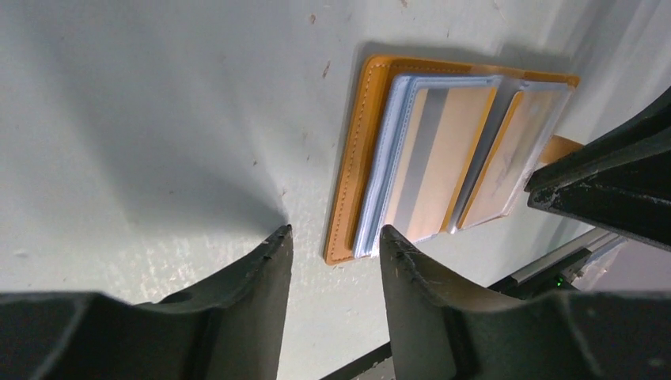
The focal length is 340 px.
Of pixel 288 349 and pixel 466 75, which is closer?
pixel 466 75

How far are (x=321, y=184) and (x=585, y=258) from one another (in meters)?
0.461

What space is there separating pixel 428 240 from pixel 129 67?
18.9 centimetres

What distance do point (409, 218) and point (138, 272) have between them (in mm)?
127

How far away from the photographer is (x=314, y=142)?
0.135 m

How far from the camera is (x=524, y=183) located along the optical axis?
0.769 ft

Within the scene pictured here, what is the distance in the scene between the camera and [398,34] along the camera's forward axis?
13.0 centimetres

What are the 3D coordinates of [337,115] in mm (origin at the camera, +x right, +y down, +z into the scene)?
(0, -30, 134)

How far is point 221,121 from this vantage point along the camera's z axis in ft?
0.364

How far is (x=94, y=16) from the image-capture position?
0.267 feet

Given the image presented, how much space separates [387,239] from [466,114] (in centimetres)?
7.8

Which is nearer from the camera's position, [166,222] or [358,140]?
[166,222]

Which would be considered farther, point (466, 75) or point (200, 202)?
point (466, 75)

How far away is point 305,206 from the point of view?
15.0 cm

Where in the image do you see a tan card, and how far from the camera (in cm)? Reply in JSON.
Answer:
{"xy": [507, 158], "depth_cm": 20.2}

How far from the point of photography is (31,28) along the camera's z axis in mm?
77

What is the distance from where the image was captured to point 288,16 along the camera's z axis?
105 mm

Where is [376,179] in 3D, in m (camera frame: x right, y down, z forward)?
(0.017, -0.005, 0.153)
